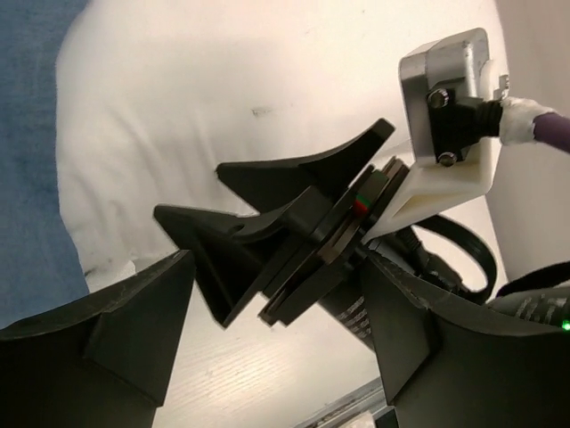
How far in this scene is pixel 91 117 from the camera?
1.140 ft

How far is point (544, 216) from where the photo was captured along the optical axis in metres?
0.597

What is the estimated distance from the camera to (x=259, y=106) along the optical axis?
0.443 metres

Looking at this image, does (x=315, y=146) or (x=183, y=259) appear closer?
(x=183, y=259)

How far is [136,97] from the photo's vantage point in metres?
0.372

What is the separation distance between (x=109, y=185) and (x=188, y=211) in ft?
0.667

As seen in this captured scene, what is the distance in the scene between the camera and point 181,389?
363mm

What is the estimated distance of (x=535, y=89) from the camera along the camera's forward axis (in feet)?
1.859

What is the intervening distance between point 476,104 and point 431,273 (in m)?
0.086

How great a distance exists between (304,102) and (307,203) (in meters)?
0.370

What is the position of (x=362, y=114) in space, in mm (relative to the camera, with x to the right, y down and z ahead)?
(109, -153, 509)

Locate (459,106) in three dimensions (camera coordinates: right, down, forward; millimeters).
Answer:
(55, -36, 111)

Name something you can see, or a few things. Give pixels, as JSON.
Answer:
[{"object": "purple cable", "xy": [544, 125]}]

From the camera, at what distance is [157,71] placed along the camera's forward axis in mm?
389

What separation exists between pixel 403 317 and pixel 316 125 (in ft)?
1.352

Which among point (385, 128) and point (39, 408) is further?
point (385, 128)

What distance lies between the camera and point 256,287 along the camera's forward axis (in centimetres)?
16.0
